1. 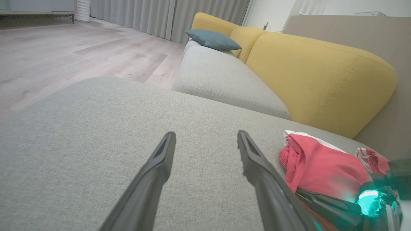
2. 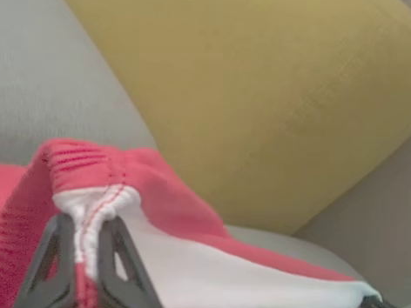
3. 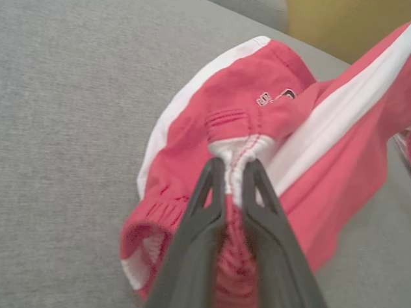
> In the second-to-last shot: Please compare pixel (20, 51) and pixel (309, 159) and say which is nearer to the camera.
Of pixel (20, 51) and pixel (309, 159), the lower depth value goes to pixel (20, 51).
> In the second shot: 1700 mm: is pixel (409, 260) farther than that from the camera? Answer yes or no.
no
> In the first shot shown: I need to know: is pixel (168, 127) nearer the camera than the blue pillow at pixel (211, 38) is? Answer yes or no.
yes
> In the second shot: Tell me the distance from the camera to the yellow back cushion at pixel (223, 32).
The distance between the lens and the yellow back cushion at pixel (223, 32) is 693 mm.
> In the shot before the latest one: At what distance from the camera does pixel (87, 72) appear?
The camera is separated from pixel (87, 72) by 640 mm.
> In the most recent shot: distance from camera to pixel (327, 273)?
Relative to the camera, pixel (327, 273) sits at a depth of 247 mm.
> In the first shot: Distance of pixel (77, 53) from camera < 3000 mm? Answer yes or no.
yes
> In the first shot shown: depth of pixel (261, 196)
Pixel (261, 196) appears at a camera distance of 70 mm.
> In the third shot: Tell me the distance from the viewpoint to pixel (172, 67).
The depth of pixel (172, 67) is 271 mm.
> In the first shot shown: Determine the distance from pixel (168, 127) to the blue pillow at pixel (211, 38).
In the real scene, pixel (168, 127) and the blue pillow at pixel (211, 38) are separated by 1577 mm, point to point.
